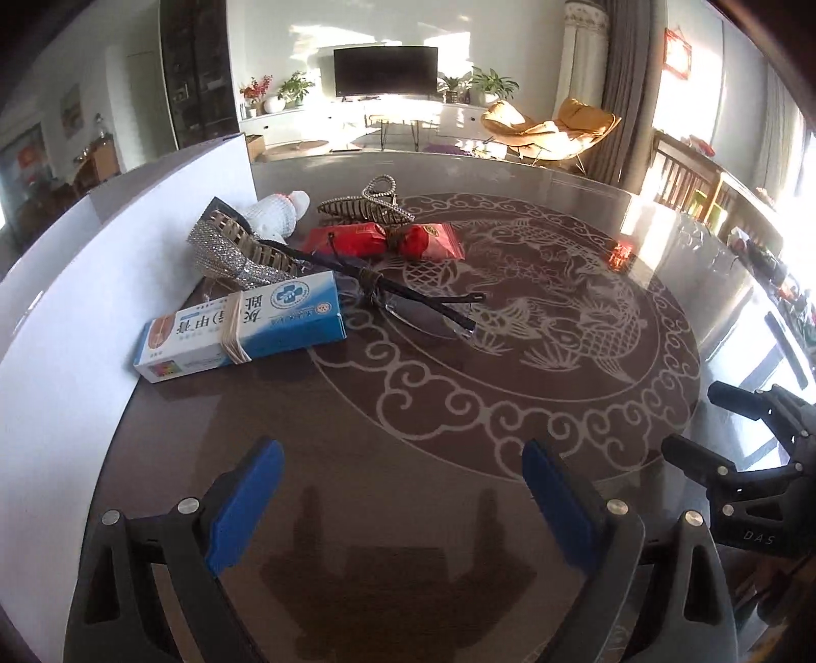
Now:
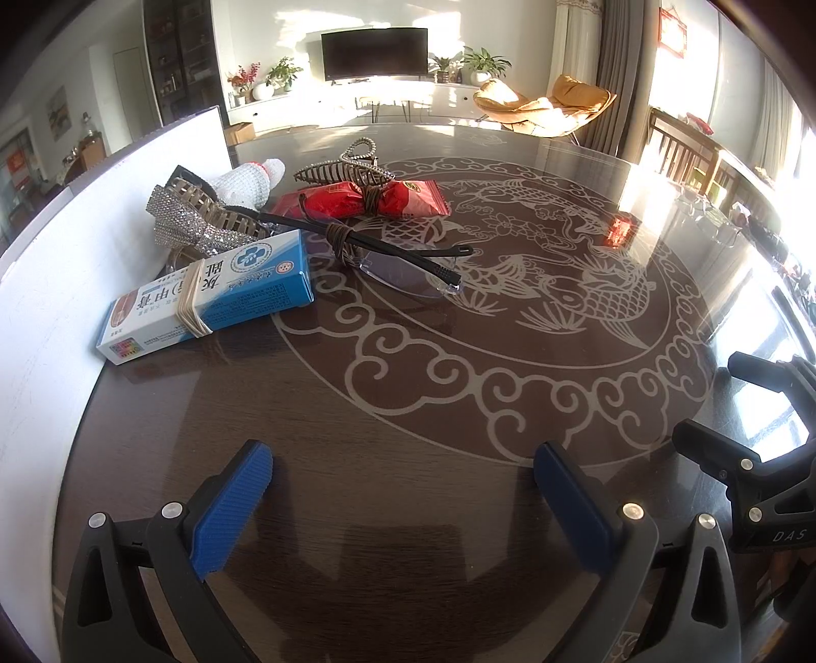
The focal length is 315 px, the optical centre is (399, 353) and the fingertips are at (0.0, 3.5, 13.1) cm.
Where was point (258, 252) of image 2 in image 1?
[296, 290]
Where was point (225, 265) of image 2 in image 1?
[265, 300]
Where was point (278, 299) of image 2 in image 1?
[314, 335]
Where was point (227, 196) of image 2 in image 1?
[259, 228]
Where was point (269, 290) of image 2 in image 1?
[307, 328]
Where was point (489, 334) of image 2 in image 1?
[496, 371]
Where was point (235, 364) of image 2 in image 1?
[271, 390]
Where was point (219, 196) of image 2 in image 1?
[252, 229]
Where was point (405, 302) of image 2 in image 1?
[426, 341]
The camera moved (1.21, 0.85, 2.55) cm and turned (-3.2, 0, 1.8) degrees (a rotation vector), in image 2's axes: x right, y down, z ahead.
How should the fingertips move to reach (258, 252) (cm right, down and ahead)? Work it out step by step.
Match in image 1: (296, 290)
Lens distortion: too large to triangulate
Estimated depth ≈ 14.7 cm
Right of the camera ≈ -7.4 cm
Down from the camera ≈ -5.3 cm
From the fingertips = (right, down, depth) - fingertips = (-7.4, -5.3, 14.7) - (0.0, 3.5, 13.1) = (-7.4, -8.8, 1.6) cm
Would closing now pinch that exact spot? no
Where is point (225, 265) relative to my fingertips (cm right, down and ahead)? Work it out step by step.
Match in image 1: (265, 300)
Lens distortion: too large to triangulate
Estimated depth ≈ 14.4 cm
Right of the camera ≈ -9.2 cm
Down from the camera ≈ -4.7 cm
From the fingertips = (right, down, depth) - fingertips = (-9.2, -4.7, 14.4) - (0.0, 3.5, 13.1) = (-9.2, -8.2, 1.3) cm
Would closing now pinch that exact spot? no
